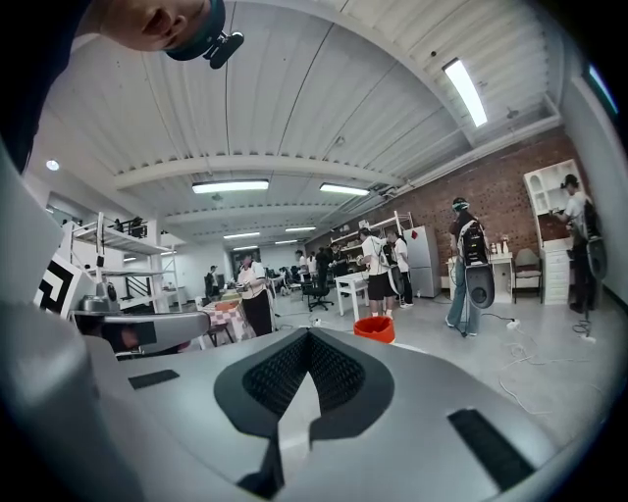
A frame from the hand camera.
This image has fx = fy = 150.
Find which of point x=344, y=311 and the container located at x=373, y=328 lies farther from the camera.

point x=344, y=311

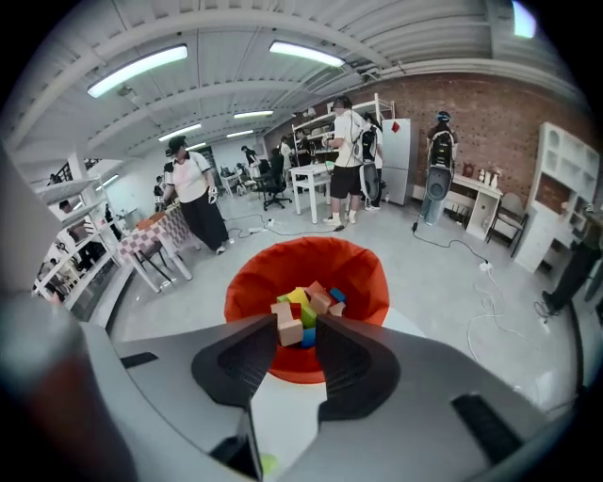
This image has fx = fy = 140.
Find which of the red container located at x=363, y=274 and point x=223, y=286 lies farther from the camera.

point x=223, y=286

